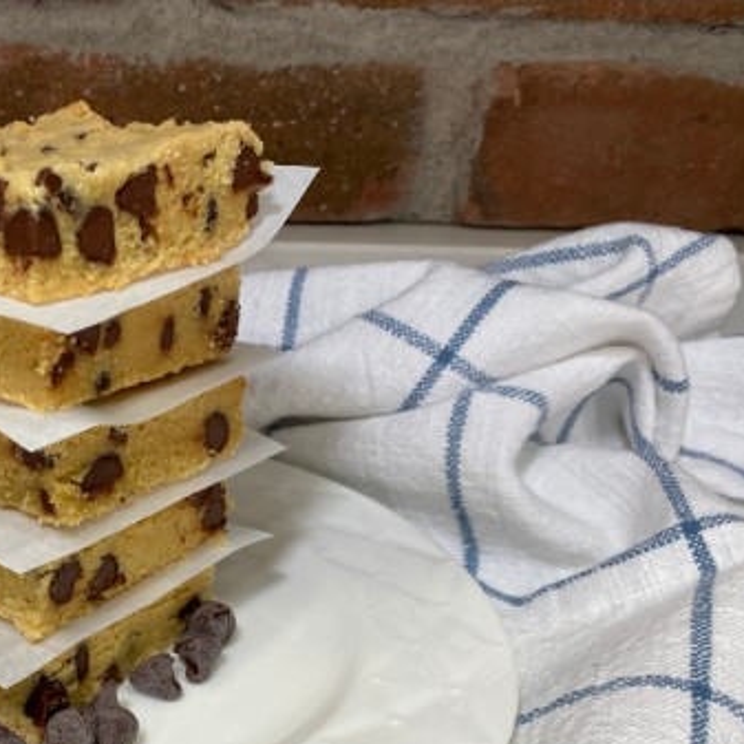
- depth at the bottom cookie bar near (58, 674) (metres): 0.474
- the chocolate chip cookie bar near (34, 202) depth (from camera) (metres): 0.423
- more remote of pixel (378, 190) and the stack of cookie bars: pixel (378, 190)
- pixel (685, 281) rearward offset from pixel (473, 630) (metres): 0.103
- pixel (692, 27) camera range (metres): 0.604
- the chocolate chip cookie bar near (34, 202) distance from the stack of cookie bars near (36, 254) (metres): 0.010
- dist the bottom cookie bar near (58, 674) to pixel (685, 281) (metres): 0.217
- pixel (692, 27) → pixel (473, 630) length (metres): 0.210
